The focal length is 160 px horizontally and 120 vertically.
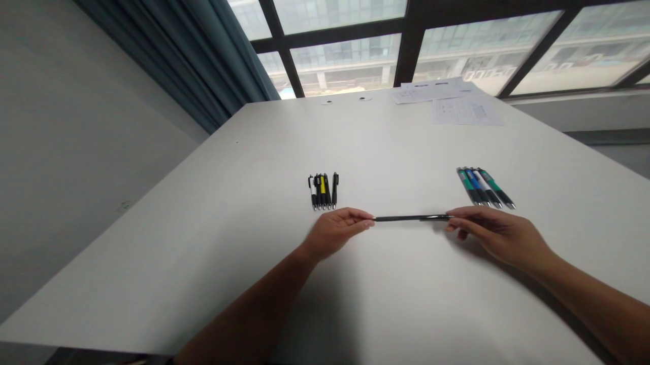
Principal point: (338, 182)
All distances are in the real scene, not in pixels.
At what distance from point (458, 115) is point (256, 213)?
80.6cm

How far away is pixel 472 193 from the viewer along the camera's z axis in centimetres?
34.7

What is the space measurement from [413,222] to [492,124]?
22.20 inches

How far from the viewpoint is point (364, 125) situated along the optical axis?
0.61 meters

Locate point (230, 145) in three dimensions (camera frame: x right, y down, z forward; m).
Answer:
(-0.426, -0.195, 0.626)

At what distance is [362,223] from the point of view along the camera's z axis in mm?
269

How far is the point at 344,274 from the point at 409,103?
0.85 m

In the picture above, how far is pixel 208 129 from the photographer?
48.89 inches

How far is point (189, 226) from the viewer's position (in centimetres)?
36.8

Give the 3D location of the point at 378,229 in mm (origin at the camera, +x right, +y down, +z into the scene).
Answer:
(83, 128, 322)

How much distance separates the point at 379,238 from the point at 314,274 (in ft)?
0.48

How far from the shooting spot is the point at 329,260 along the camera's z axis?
0.967 ft

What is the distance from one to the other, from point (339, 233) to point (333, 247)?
0.03 metres

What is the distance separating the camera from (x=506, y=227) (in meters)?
0.22

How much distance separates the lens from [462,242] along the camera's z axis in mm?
268

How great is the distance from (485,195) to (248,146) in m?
0.76

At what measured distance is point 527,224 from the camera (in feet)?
0.69

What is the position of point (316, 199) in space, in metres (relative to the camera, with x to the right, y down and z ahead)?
(-0.050, 0.056, 0.377)
